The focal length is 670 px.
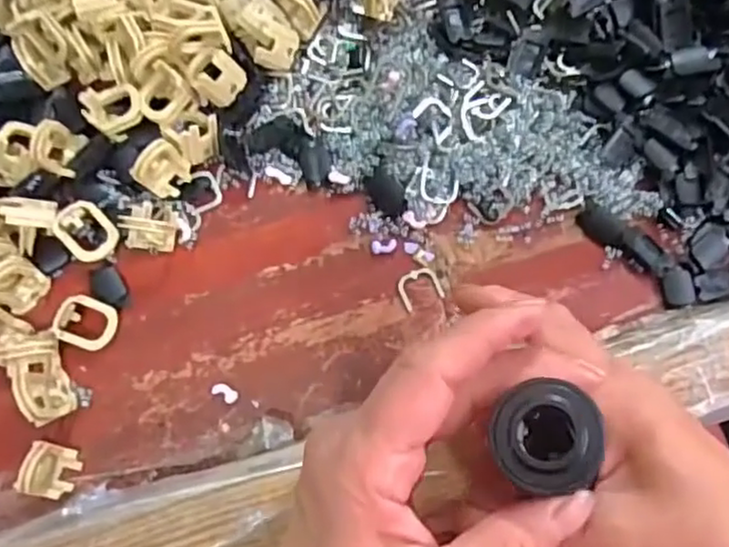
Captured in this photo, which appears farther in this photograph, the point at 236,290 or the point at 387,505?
the point at 236,290

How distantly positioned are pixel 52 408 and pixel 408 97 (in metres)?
0.21

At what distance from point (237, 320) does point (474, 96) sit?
0.15 m

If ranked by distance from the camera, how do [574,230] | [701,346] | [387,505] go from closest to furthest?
[387,505] → [701,346] → [574,230]

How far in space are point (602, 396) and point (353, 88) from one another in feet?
0.63

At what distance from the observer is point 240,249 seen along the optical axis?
12.56 inches

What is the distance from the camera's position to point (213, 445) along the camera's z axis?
0.30 m

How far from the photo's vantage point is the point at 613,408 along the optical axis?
202mm

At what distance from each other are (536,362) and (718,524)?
72 millimetres

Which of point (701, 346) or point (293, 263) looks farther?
point (293, 263)

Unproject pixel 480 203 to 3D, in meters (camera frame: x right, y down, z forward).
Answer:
(0.054, -0.033, 0.312)

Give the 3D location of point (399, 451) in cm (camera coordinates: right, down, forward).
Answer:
(0.9, 4.7, 17.8)

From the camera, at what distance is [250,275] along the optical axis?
1.035 feet

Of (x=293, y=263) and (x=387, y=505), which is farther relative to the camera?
(x=293, y=263)

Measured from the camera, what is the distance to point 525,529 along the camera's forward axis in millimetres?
178

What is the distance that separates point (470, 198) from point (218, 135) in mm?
121

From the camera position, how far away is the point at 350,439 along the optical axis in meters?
0.18

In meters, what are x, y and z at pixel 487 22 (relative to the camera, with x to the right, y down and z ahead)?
(0.060, -0.122, 0.325)

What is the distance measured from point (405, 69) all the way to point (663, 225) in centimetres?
14.1

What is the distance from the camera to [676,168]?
0.30 meters

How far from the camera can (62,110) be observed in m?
0.34

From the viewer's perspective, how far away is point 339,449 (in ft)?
0.59

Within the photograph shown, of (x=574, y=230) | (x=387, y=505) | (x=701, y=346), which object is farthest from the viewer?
(x=574, y=230)
